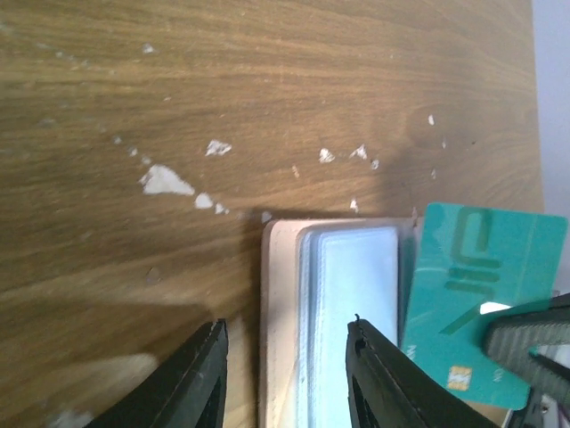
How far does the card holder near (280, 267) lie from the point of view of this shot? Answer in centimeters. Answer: Approximately 11.1 cm
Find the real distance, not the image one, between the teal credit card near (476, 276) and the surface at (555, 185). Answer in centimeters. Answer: Approximately 46.4 cm
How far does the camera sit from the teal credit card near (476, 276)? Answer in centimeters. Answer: Approximately 14.3 cm
